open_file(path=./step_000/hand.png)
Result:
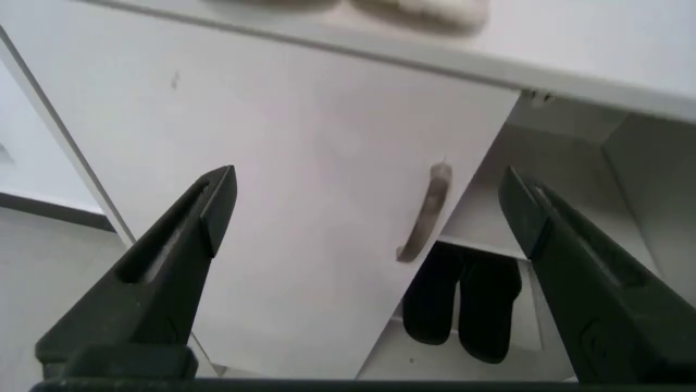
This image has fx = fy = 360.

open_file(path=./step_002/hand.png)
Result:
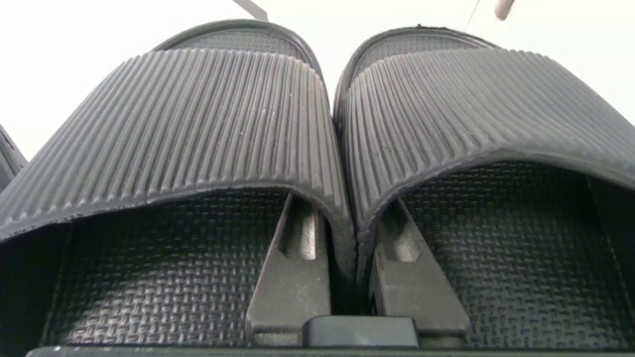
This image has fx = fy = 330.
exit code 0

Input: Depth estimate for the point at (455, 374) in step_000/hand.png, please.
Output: 24.3 in
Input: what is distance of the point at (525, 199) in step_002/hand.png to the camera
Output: 4.0 in
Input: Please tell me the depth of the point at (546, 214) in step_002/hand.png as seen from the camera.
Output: 3.9 in
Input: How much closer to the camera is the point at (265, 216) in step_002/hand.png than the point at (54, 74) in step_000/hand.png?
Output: 7.2 in
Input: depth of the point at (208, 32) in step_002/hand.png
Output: 6.1 in
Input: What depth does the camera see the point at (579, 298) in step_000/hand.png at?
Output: 3.3 in
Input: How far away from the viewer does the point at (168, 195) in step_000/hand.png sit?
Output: 14.5 in
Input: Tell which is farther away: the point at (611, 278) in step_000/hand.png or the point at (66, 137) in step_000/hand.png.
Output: the point at (66, 137) in step_000/hand.png
